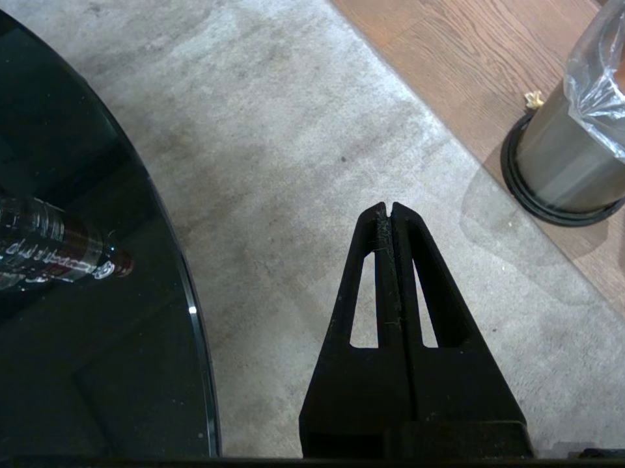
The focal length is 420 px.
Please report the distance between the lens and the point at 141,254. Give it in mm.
Approx. 295 mm.
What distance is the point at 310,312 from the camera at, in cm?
Approx. 72.1 cm.
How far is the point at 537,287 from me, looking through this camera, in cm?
Approx. 68.3 cm.
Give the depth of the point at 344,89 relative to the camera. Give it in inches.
Approx. 32.5 in.
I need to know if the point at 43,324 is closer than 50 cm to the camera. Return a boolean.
True
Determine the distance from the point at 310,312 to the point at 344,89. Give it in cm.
Approx. 43.2 cm.
